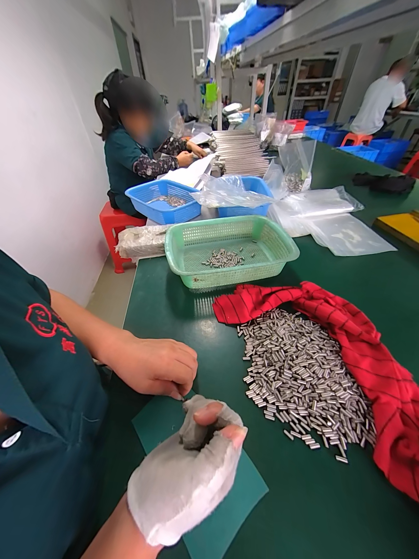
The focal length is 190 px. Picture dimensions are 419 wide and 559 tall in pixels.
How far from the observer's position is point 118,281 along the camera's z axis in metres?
1.69

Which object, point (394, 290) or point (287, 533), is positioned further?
point (394, 290)

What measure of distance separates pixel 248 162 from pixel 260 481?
1199mm

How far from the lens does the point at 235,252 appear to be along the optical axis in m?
0.56

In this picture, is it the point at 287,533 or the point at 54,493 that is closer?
the point at 54,493

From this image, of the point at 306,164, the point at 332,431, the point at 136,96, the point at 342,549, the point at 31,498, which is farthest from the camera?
the point at 136,96

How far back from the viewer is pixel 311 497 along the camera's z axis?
224 mm

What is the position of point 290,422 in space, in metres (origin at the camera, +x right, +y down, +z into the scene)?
(0.115, 0.203, 0.274)

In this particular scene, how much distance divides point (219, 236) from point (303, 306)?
0.30 m

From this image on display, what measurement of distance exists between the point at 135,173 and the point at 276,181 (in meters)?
0.76

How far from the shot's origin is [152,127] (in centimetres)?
110.1

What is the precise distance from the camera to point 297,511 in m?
0.22

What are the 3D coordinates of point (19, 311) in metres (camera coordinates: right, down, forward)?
(-0.190, 0.032, 0.194)

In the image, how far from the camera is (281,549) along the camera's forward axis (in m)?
0.20

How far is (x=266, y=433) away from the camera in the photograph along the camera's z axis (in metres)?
0.27

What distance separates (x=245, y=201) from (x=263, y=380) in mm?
522

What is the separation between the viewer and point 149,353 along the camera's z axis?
284 millimetres

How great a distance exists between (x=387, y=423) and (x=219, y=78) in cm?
187.8

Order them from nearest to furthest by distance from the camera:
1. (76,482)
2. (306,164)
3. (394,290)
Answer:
(76,482), (394,290), (306,164)

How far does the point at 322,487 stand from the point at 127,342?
30.8 cm

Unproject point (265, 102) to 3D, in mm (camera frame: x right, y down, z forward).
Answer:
(445, -1405, 1543)

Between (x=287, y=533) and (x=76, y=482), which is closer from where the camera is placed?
(x=76, y=482)

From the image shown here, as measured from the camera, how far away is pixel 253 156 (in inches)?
40.43
